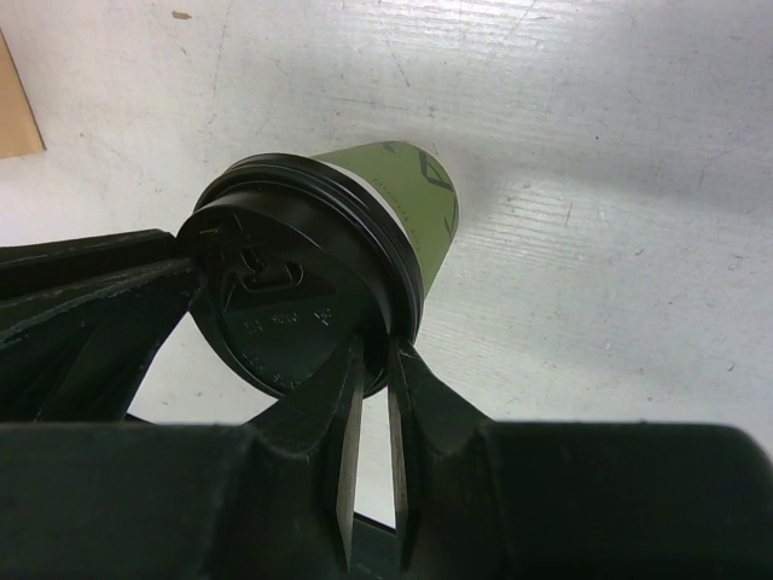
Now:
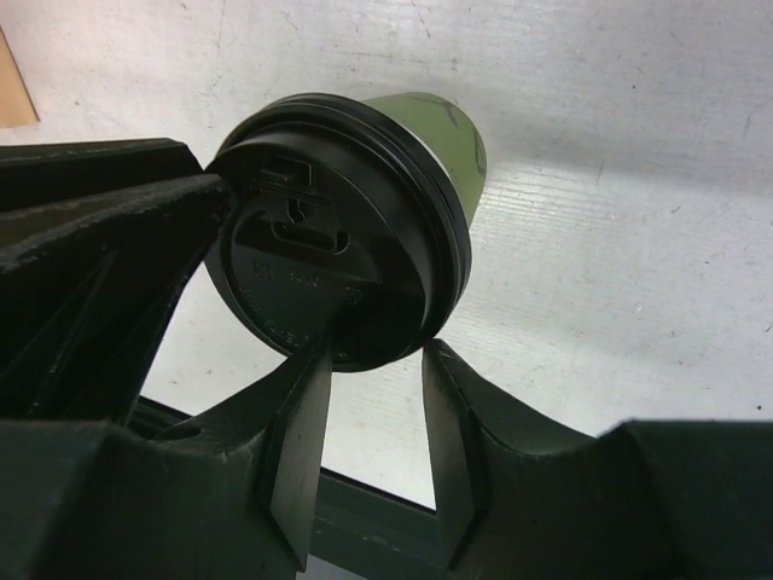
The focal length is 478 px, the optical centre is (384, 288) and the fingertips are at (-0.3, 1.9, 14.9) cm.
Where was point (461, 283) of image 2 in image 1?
[418, 313]
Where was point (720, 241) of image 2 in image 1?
[682, 283]
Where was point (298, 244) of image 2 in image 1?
[266, 290]
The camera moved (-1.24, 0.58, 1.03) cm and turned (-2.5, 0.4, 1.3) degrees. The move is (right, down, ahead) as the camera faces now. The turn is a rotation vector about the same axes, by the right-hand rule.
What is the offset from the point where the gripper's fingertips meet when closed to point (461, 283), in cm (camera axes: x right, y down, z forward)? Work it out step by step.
In image 1: (418, 313)
Lens distortion: small
Corrected for the turn = (418, 313) rotated by (2.5, -0.4, -1.3) degrees = (415, 291)
Disparity in x = 415 − 461 = -46 px
Pixels from centre = 415 − 384 = 31 px
Depth = (focal length × move right − pixels from centre × move ahead) ÷ disparity = (478 × (-1.24) − 31 × 1.03) ÷ (-46) = (-592.72 − 31.93) ÷ (-46) = -624.65 ÷ (-46) = 13.6 cm
Right of the camera = (x − centre x) × depth ÷ focal length = (461 − 384) × 13.6 ÷ 478 = 2.2 cm
Down from the camera = (y − centre y) × depth ÷ focal length = (283 − 288) × 13.6 ÷ 478 = -0.1 cm
Offset = (right, down, depth) − fingertips = (2.2, -0.1, 13.6) − (-0.3, 1.9, 14.9) = (2.5, -2.0, -1.3) cm
Would the fingertips close on that exact spot? no
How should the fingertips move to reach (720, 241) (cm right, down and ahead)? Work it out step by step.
In image 1: (682, 283)
Lens distortion: small
Corrected for the turn = (682, 283) rotated by (2.5, -0.4, -1.3) degrees = (677, 255)
Disparity in x = 677 − 720 = -43 px
Pixels from centre = 677 − 384 = 293 px
Depth = (focal length × move right − pixels from centre × move ahead) ÷ disparity = (478 × (-1.24) − 293 × 1.03) ÷ (-43) = (-592.72 − 301.79) ÷ (-43) = -894.51 ÷ (-43) = 20.8 cm
Right of the camera ≈ 14.9 cm
Down from the camera ≈ -2.1 cm
Offset = (right, down, depth) − fingertips = (14.9, -2.1, 20.8) − (-0.3, 1.9, 14.9) = (15.2, -4.0, 5.9) cm
Would the fingertips close on that exact spot? no
